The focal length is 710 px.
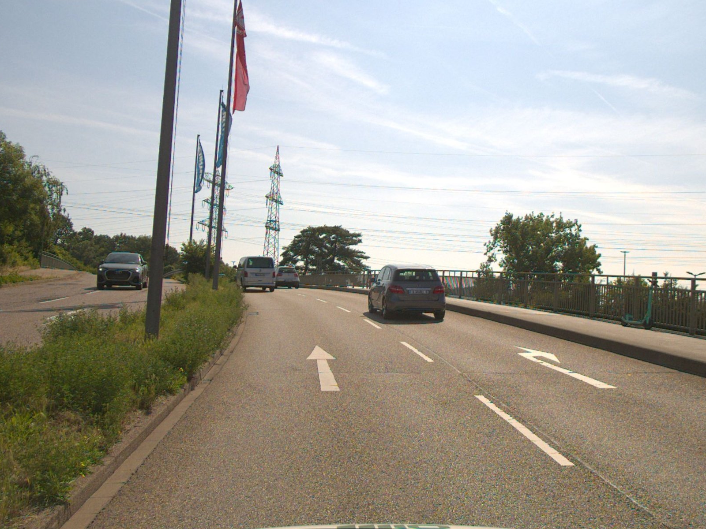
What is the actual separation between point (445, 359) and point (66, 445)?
25.8 ft

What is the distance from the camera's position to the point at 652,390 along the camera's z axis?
8929 millimetres

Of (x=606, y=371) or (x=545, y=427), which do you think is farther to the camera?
(x=606, y=371)

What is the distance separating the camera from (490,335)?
52.1 feet

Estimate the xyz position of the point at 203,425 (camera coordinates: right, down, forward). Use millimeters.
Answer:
(-1432, 1470, 6841)

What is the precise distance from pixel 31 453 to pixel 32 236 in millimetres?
57764

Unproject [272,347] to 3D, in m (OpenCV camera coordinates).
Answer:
(-1.50, 1.47, 13.19)

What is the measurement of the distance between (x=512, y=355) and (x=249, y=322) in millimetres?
8337

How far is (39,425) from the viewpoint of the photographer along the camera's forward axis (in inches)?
204

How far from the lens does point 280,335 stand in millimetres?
15521

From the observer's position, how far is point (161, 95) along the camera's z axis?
10.8 meters

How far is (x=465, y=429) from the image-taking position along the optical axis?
6.67 meters

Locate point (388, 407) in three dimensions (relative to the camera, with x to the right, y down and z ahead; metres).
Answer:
(0.38, 1.48, 7.74)

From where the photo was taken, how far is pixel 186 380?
8.62 meters

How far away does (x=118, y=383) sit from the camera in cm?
632

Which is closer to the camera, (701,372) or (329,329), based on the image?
(701,372)

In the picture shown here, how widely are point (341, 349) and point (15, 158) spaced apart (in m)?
32.9

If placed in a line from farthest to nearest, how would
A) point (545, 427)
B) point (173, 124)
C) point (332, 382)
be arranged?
point (173, 124)
point (332, 382)
point (545, 427)

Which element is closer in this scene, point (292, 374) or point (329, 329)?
point (292, 374)

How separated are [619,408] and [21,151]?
4113cm

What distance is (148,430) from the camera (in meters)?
6.40

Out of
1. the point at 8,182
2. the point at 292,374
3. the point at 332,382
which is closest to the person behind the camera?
the point at 332,382

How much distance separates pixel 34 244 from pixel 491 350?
5128cm
